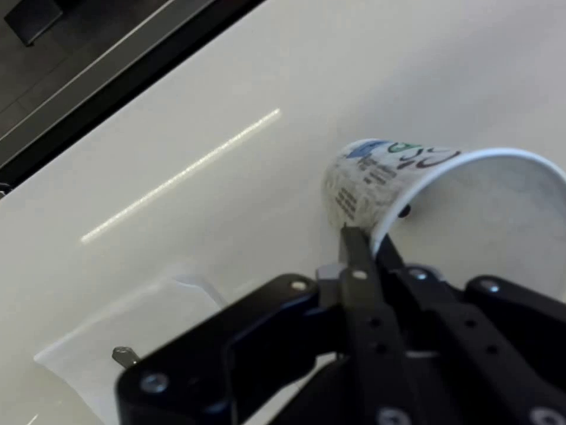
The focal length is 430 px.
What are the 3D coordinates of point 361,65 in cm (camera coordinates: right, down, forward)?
(5.2, -9.6, 28.5)

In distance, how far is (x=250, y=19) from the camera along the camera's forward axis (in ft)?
0.902

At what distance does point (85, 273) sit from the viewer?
360 millimetres

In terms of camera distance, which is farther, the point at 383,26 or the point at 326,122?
the point at 326,122

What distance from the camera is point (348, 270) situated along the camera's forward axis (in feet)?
0.427

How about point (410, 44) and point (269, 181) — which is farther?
point (269, 181)

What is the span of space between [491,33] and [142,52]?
0.803 ft

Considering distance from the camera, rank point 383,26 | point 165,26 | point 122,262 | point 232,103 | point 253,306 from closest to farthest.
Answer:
point 253,306 < point 383,26 < point 232,103 < point 165,26 < point 122,262

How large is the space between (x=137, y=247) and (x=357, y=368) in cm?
29.7

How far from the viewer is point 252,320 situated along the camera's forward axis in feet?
0.343

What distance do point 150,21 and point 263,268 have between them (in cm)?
20.6

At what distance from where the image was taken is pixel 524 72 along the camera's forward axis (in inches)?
11.16

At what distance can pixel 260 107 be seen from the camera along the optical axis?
29.8cm

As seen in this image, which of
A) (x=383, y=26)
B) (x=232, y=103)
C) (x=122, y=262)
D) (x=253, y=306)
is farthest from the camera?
(x=122, y=262)

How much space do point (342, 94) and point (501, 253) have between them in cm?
14.9

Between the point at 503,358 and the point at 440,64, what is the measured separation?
0.241 m

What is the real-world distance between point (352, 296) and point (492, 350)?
36 mm

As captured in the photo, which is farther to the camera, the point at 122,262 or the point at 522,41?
the point at 122,262

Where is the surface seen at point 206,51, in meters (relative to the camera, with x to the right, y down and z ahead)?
(-0.050, -0.105, 0.283)

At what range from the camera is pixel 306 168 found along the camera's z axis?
0.316 meters

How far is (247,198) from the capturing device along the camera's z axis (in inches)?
12.89

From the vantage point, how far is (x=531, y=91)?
0.946ft

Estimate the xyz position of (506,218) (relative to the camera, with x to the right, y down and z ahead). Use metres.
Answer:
(0.100, 0.003, 0.194)
